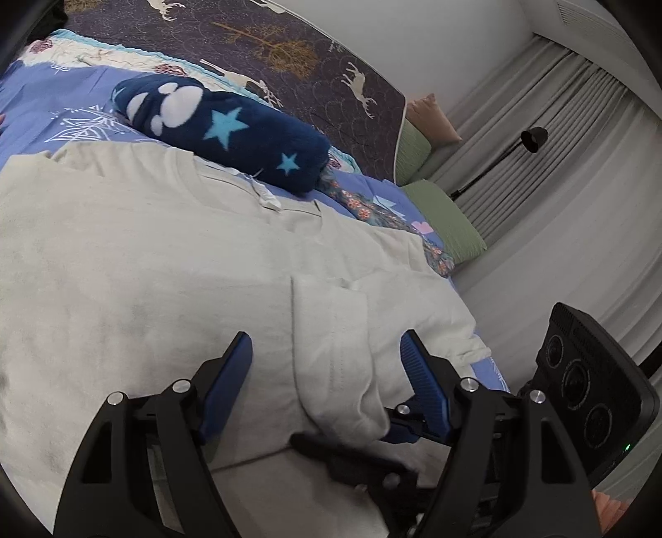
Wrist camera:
* **beige T-shirt (x, y):** [166, 256]
* **3D distance between pixel [447, 94] and pixel [313, 224]:** 167.0 cm.
* **pixel [258, 194] depth value:** 22.2 cm.
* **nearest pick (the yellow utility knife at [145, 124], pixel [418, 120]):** Not in view.
